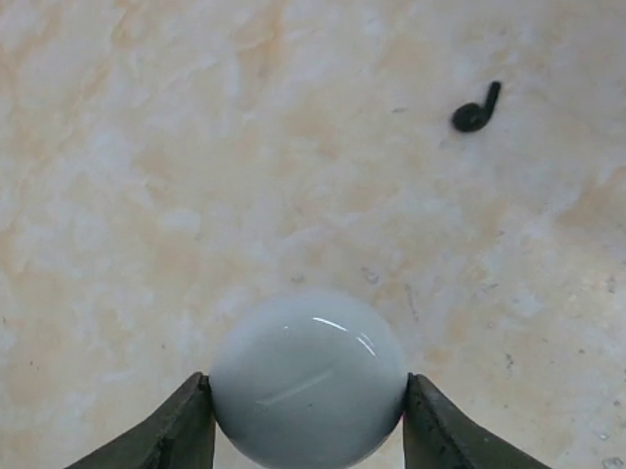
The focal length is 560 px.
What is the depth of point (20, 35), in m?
0.35
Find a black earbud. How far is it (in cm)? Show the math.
Position in the image: (469, 117)
Opposite edges: (455, 129), (497, 97)
Size in the image = √((497 − 455)² + (129 − 97)²) = 53 px
True size ≈ 2.8 cm
Depth = focal length × true size ÷ size in the image = 560 × 2.8 ÷ 53 = 29.6 cm
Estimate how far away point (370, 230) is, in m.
0.29
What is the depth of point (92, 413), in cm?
31.2
